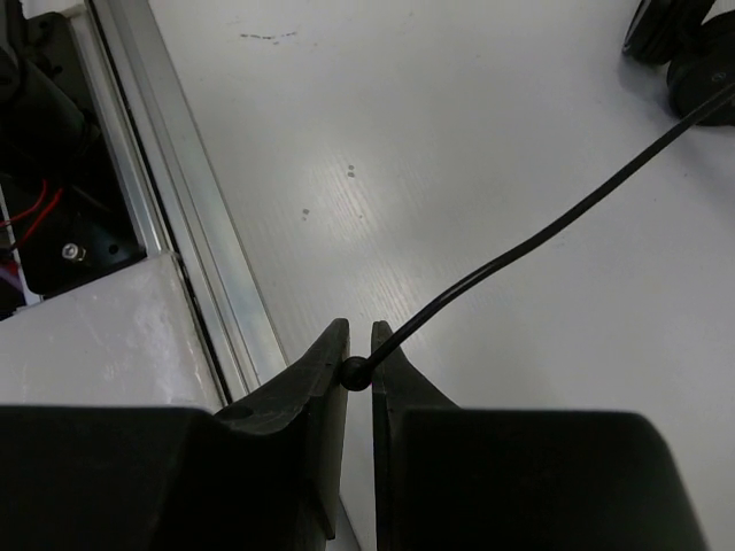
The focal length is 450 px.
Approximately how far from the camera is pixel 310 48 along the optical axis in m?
0.321

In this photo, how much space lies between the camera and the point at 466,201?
292 mm

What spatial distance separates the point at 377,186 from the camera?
295 millimetres

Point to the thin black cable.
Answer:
(540, 235)

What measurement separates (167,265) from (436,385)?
17.7cm

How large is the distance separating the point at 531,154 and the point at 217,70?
22.6 centimetres

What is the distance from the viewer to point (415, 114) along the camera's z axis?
308 mm

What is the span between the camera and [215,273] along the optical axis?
0.928ft

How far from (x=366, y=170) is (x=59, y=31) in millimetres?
240

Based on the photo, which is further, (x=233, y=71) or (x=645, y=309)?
(x=233, y=71)

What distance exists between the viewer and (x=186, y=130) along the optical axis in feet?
1.005

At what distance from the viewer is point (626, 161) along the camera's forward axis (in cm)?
29.9

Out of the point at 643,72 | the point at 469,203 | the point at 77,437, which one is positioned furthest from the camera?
the point at 643,72

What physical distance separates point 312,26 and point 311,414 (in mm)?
325

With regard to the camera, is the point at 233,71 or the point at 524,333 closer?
the point at 524,333

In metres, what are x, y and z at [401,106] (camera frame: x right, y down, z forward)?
(0.016, -0.114, 0.310)

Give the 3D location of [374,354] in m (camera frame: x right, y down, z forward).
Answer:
(-0.001, 0.020, 0.108)

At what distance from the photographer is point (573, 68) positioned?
0.317 meters
